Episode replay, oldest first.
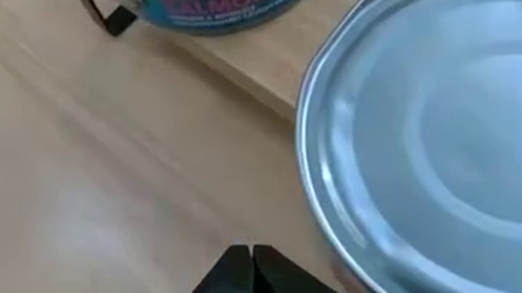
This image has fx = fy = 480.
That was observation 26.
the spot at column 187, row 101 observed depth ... 20.1cm.
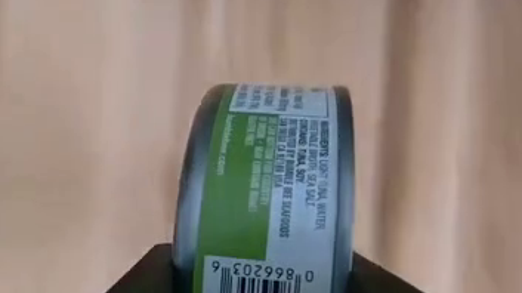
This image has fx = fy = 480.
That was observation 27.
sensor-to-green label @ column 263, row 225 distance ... 8.6cm.
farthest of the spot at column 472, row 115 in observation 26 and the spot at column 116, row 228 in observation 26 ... The spot at column 116, row 228 in observation 26.
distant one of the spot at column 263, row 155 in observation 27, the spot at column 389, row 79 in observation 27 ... The spot at column 389, row 79 in observation 27.
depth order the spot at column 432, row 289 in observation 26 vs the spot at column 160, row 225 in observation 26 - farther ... The spot at column 160, row 225 in observation 26.
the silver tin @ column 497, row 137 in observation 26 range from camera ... 10.3cm.
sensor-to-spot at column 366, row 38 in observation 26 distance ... 10.9cm.
